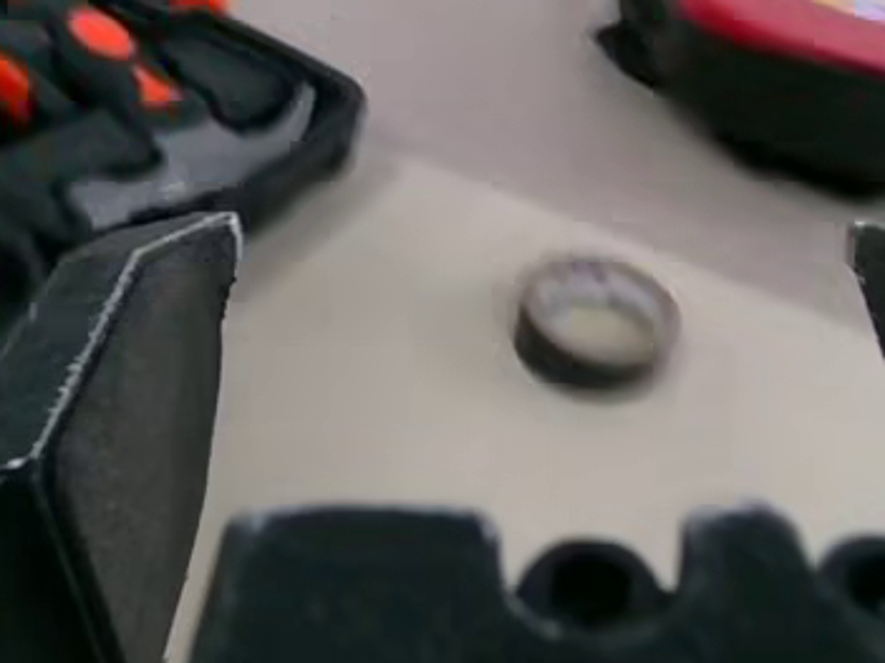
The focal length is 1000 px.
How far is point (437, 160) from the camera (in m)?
0.410
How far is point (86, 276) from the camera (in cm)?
7.5
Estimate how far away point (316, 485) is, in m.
0.262
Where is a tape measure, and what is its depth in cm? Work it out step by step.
Position in the image: (596, 328)
Edges: (520, 313), (674, 336)
Span in pixels = √((674 − 520)² + (336 − 313)²) = 156 px
True span ≈ 5.3 cm
Depth = focal length × true span / span in pixels = 1000 × 5.3 / 156 = 34.0 cm
